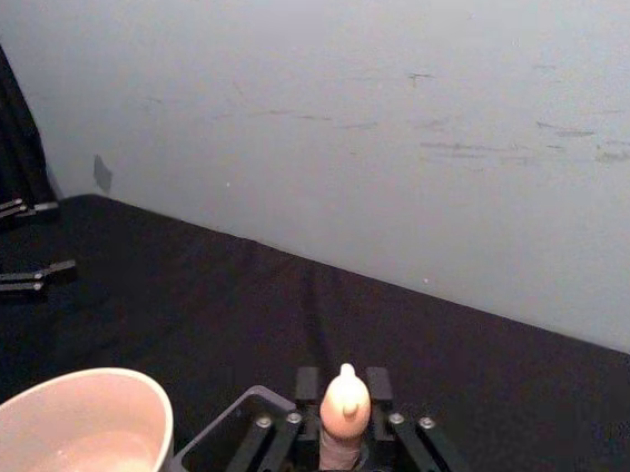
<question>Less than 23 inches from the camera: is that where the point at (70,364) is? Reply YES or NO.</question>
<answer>YES.</answer>
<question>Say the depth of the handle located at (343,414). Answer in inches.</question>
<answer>5.3 inches.</answer>
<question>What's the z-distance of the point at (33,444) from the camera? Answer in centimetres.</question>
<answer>27.7 centimetres.</answer>
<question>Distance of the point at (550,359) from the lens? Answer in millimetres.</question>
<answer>358 millimetres.</answer>
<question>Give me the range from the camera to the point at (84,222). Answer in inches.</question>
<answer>28.4 inches.</answer>
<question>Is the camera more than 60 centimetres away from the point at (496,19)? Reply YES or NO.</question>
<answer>NO.</answer>
